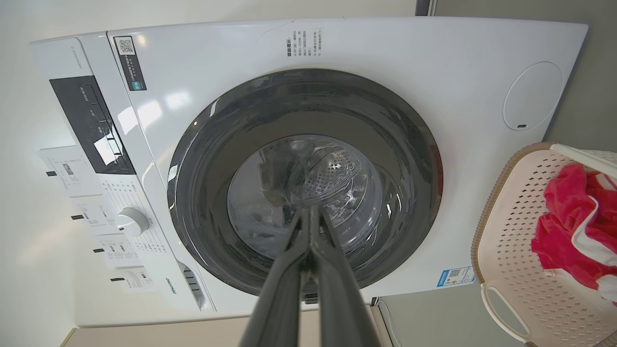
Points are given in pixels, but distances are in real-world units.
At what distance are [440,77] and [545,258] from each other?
336mm

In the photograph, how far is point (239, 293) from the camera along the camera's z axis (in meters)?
0.56

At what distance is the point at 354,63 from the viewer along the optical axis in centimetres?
31.1

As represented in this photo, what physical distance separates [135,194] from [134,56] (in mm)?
245

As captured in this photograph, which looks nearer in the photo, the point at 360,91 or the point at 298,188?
the point at 360,91

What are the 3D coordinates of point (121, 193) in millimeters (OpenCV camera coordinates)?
(-342, 35, 427)

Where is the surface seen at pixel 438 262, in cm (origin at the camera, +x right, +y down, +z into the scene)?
(28.9, 19.4, 51.5)

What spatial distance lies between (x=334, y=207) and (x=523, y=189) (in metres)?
0.31

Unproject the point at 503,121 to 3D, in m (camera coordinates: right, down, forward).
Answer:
(0.308, -0.083, 0.361)

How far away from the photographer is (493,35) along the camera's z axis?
0.988 feet

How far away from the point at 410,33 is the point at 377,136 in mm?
136

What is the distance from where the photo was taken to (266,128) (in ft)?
1.09

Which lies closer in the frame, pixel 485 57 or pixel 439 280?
pixel 485 57

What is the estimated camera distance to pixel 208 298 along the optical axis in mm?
571

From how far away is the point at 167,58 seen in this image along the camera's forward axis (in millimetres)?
307

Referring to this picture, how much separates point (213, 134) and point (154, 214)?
23.6 centimetres

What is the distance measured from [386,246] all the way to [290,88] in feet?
1.18

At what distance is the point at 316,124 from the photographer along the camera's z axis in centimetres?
33.1

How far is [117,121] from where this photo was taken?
35.3 cm

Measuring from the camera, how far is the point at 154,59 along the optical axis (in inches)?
12.12

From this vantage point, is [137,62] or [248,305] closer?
[137,62]
